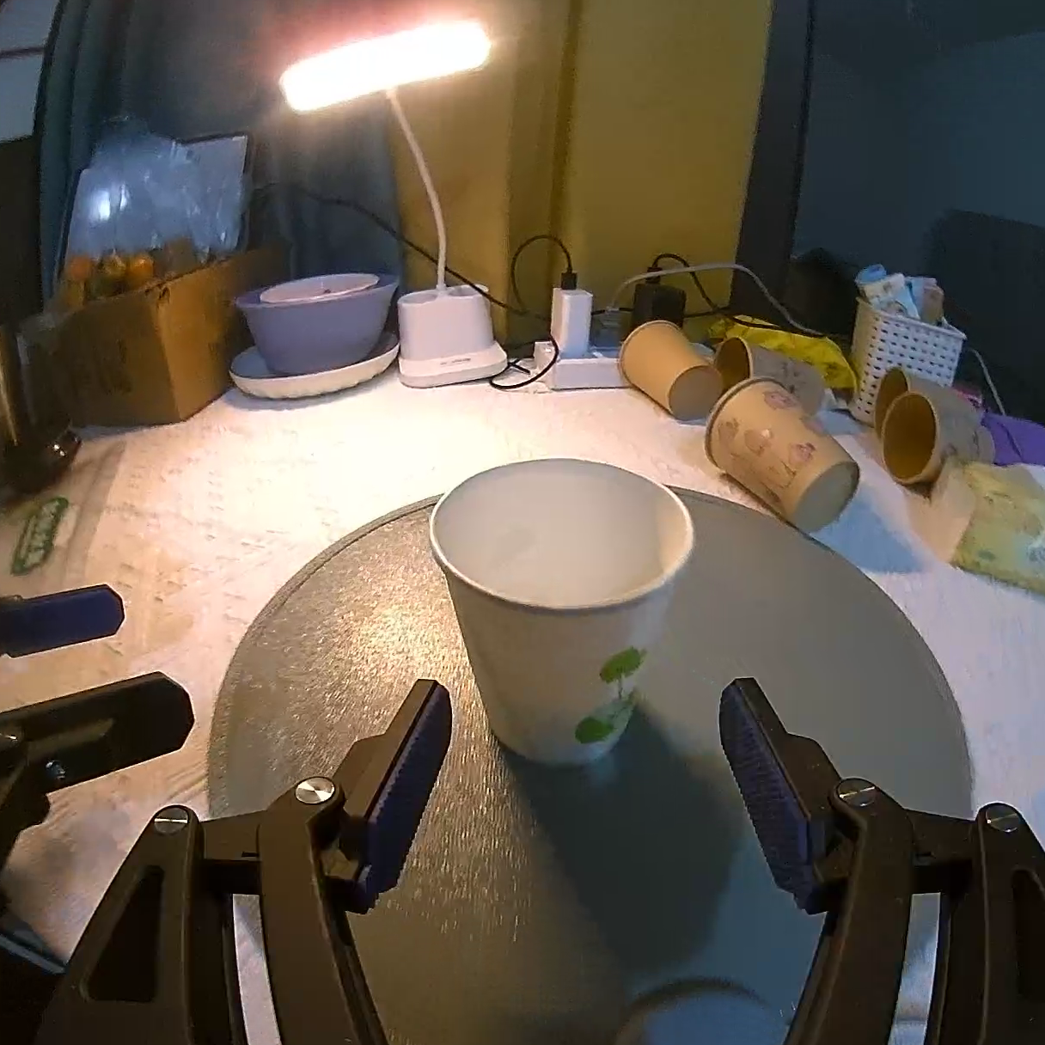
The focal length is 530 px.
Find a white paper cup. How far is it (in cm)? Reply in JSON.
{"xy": [563, 614], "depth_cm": 11.5}
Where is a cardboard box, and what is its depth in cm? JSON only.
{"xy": [155, 339], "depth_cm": 31.0}
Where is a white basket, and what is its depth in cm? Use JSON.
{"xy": [907, 347], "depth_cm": 40.1}
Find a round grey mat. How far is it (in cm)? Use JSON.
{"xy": [808, 674], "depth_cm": 20.5}
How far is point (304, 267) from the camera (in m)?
0.487
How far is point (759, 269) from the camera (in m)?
0.499
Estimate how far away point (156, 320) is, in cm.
30.2
